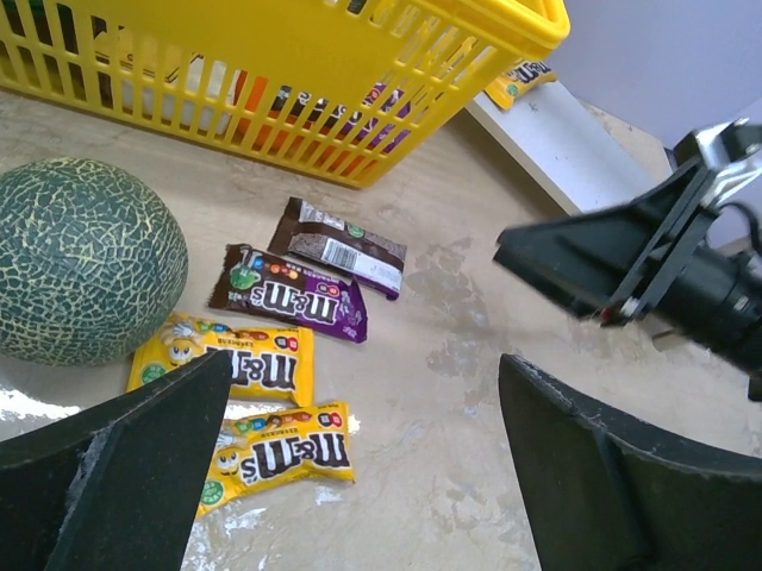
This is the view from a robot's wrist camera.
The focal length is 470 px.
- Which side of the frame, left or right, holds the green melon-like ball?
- left
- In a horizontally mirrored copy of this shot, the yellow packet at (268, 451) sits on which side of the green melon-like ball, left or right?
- left
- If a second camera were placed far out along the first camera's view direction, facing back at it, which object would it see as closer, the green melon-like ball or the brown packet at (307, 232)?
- the brown packet
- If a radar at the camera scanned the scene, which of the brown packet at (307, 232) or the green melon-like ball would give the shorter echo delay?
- the green melon-like ball
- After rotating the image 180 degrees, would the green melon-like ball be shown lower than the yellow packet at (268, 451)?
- yes
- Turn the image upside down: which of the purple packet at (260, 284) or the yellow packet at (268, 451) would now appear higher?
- the yellow packet
